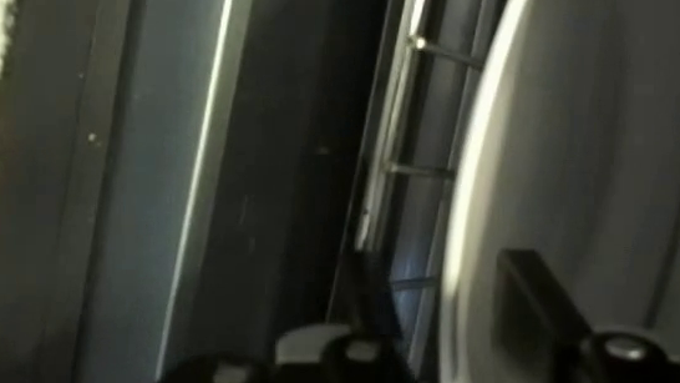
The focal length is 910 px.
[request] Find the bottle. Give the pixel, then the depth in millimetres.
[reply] bottle not found
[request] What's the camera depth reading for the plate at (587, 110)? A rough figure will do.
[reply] 238 mm
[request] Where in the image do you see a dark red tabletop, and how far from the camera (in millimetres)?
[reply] not in view
